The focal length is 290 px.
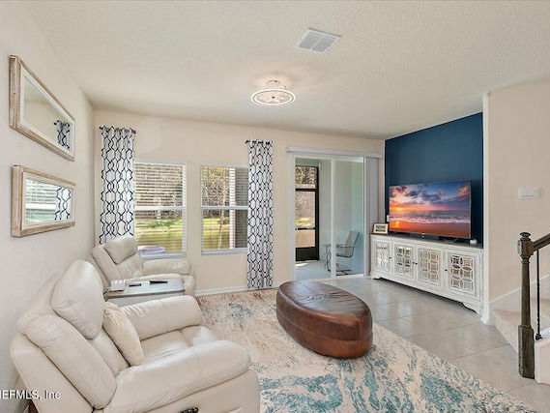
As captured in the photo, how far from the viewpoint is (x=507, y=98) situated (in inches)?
135

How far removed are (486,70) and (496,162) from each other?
108cm

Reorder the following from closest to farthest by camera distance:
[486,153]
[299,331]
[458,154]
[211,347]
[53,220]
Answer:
[211,347] → [53,220] → [299,331] → [486,153] → [458,154]

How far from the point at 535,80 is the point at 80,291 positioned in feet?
14.6

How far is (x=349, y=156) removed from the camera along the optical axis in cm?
558

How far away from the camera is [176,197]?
14.4 ft

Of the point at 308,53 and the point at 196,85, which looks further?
the point at 196,85

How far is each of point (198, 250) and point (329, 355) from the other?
8.39 feet

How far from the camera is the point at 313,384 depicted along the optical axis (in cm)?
227

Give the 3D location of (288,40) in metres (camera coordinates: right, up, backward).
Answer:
(0.10, 1.30, -2.32)

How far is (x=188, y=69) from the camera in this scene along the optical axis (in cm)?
277

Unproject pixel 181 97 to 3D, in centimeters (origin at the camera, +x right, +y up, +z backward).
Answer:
(-113, 130, -348)

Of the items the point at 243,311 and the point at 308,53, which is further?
the point at 243,311

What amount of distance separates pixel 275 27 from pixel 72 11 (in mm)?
1373

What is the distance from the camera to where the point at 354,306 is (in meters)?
2.78

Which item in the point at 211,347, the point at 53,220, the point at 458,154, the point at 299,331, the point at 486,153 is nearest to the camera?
the point at 211,347

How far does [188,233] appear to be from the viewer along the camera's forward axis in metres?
4.40

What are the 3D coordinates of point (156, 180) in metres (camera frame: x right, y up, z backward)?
(-1.76, 0.38, -4.27)

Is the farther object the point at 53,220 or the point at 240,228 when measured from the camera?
the point at 240,228

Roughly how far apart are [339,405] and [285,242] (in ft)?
10.4

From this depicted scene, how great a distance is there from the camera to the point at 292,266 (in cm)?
513

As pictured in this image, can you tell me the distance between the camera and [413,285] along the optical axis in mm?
4797

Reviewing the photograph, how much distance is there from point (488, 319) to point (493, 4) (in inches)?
125
